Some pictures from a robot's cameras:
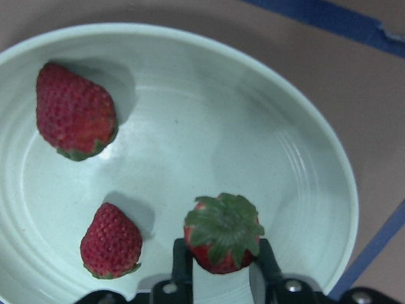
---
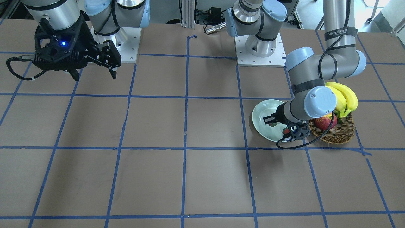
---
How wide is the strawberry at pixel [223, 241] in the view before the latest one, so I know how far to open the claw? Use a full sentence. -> The physical width of the strawberry at pixel [223, 241] in the view before the latest one comes out to 0.030 meters.
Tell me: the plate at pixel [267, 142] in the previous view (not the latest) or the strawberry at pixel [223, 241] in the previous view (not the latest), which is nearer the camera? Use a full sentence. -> When the plate at pixel [267, 142] in the previous view (not the latest) and the strawberry at pixel [223, 241] in the previous view (not the latest) are compared by distance to the camera, the closer is the strawberry.
